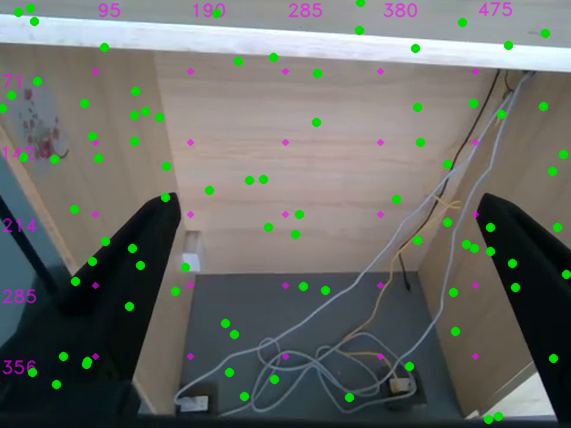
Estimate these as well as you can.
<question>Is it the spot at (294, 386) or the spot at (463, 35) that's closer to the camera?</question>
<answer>spot at (463, 35)</answer>
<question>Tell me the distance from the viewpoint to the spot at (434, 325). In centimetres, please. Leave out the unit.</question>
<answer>125.1</answer>
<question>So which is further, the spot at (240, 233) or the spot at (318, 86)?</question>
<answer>spot at (240, 233)</answer>
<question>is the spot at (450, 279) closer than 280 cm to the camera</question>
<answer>Yep</answer>
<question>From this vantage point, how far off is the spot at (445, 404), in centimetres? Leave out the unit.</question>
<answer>111.7</answer>
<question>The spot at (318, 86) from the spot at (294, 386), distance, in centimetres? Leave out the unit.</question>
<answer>82.5</answer>
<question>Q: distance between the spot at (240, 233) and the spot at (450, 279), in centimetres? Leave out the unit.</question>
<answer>64.9</answer>
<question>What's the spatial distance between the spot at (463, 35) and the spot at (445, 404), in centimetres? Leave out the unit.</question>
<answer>111.7</answer>
